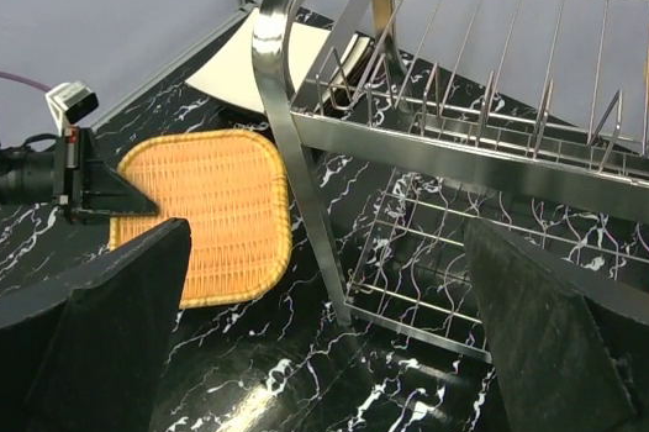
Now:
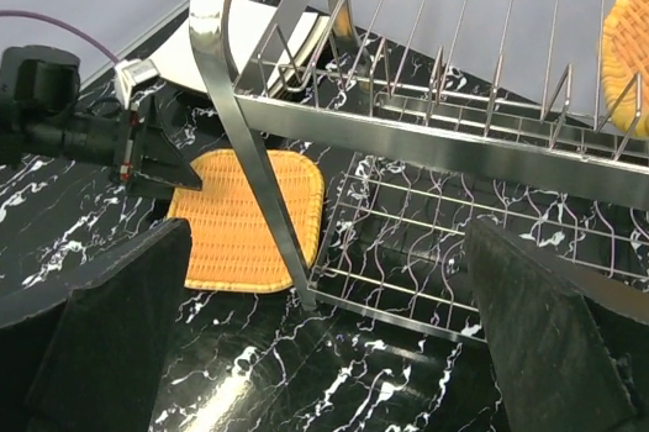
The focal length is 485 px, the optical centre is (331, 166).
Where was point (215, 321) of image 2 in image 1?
[251, 332]
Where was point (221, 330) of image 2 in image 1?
[256, 341]
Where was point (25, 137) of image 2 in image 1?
moved
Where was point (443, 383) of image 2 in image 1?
[478, 405]
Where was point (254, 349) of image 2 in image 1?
[289, 362]
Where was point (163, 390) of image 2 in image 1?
[198, 398]
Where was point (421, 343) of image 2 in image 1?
[455, 364]
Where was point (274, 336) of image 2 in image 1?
[309, 350]
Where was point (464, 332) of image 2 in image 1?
hidden
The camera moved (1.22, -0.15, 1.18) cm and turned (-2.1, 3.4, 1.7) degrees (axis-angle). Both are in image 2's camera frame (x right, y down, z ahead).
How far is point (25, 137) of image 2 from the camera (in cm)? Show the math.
Match in image 1: it moved, so can't triangulate
Depth ≈ 52.2 cm
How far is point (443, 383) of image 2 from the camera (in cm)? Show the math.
Match in image 1: (478, 405)
Lens distortion: small
Without the rotation = (478, 405) rotated by (2.1, -3.4, -1.7) degrees = (451, 376)
Disparity in x = 451 - 443 = 8 px, too small to triangulate
Depth ≈ 50.6 cm
